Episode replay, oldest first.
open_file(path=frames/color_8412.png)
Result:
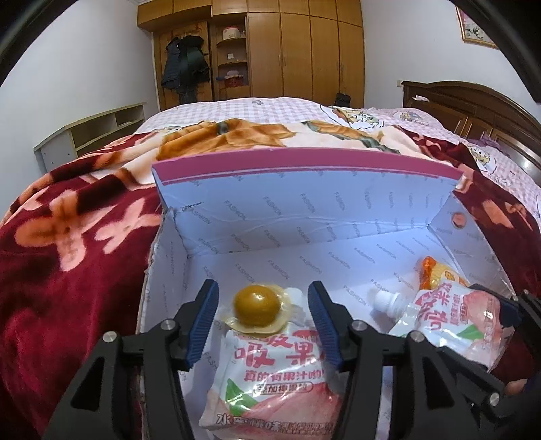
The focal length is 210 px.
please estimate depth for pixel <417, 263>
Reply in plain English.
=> Relative to the camera, pixel <417, 263> sits at a depth of 16.0cm.
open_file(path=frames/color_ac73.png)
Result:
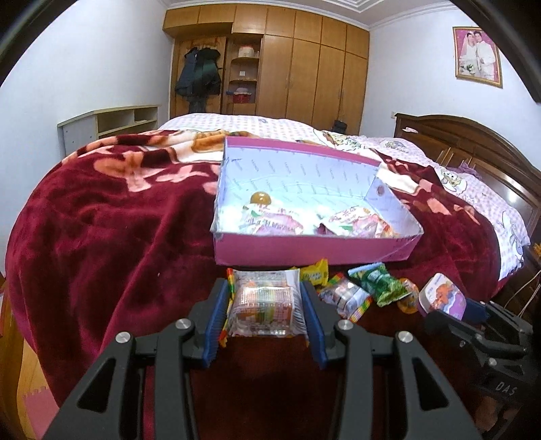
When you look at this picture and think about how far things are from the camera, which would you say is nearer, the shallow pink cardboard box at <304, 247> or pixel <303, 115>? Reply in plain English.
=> Of the two, the shallow pink cardboard box at <304, 247> and pixel <303, 115>, the one nearest the camera is the shallow pink cardboard box at <304, 247>.
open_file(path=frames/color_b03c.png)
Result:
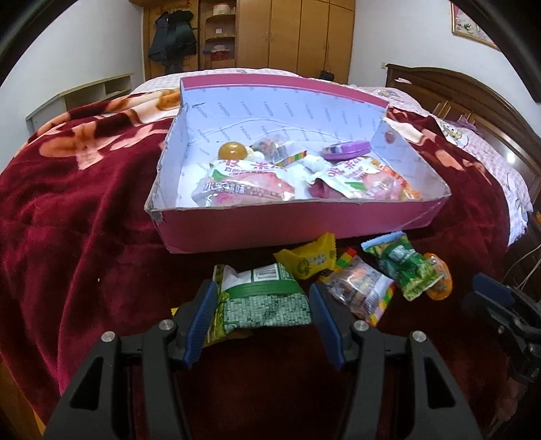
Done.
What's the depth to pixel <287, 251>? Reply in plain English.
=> The camera's distance to pixel <287, 251> comes out to 14.0cm.
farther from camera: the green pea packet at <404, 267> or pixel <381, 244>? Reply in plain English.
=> Of the green pea packet at <404, 267> and pixel <381, 244>, the one farther from the camera is pixel <381, 244>.
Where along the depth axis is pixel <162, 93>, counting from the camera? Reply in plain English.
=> Relative to the camera, pixel <162, 93> sits at a depth of 41.5cm.
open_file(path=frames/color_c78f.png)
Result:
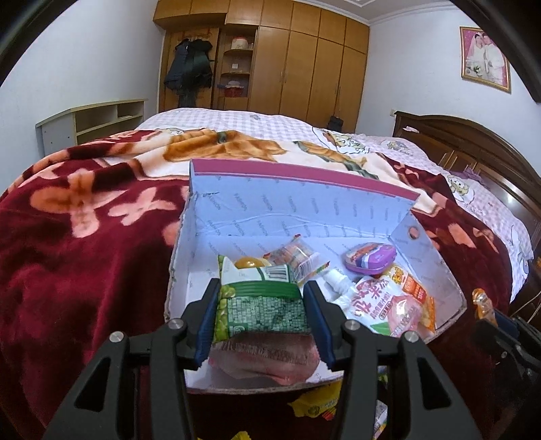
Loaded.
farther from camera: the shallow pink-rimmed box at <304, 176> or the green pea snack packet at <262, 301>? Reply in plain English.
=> In this photo, of the shallow pink-rimmed box at <304, 176> and the green pea snack packet at <262, 301>, the more distant one is the shallow pink-rimmed box.
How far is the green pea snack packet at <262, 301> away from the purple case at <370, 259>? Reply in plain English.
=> The 3D distance between the green pea snack packet at <262, 301> and the purple case at <370, 259> comes to 14.2cm.
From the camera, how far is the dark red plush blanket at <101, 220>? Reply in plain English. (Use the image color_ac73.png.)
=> Judging by eye, the dark red plush blanket at <101, 220> is 20.3cm from the camera.
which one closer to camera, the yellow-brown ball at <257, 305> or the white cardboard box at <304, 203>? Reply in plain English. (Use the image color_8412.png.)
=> Looking at the yellow-brown ball at <257, 305> and the white cardboard box at <304, 203>, what sits nearer the lens is the yellow-brown ball.
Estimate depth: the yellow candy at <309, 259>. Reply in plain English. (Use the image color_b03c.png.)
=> The photo places the yellow candy at <309, 259> at a depth of 14.1cm.
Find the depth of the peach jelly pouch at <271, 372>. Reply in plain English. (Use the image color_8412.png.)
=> The camera's distance to the peach jelly pouch at <271, 372> comes out to 8.0cm.
